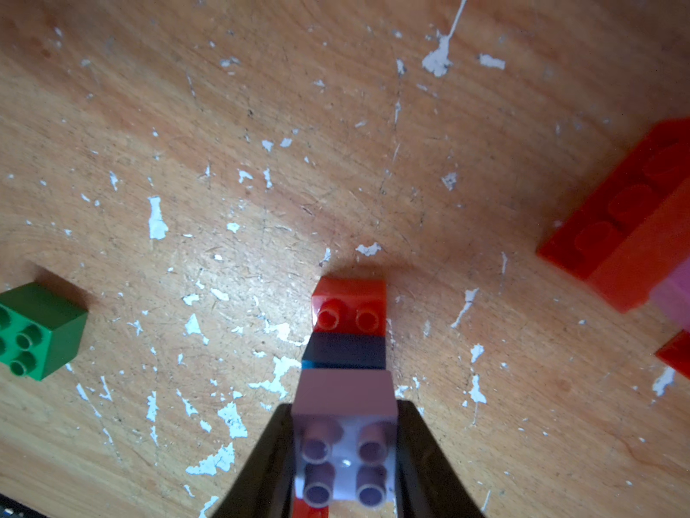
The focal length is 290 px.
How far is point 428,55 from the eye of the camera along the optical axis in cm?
11.2

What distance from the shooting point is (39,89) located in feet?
0.415

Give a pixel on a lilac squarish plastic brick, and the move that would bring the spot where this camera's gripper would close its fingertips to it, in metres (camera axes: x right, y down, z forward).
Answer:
(346,394), offset (0.000, -0.009, -0.005)

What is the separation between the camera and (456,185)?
12.4cm

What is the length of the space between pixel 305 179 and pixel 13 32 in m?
0.136

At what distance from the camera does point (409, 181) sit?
12.5 cm

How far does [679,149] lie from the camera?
0.099 meters

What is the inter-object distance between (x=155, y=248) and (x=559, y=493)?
24.9 centimetres

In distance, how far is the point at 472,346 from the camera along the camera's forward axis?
5.67 inches

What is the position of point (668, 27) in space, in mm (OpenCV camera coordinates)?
(118, -79, 104)

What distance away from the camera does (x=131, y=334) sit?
0.519ft

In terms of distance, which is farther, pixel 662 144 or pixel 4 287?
pixel 4 287

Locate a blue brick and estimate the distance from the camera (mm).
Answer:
(343, 352), 111 mm

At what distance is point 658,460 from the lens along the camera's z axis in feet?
0.504

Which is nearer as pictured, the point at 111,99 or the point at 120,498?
the point at 111,99

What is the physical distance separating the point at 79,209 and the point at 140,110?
0.057 m

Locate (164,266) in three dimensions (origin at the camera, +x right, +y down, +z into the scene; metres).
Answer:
(-0.090, 0.004, 0.145)

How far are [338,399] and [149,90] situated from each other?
139 mm

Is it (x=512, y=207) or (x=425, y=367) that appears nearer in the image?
(x=512, y=207)
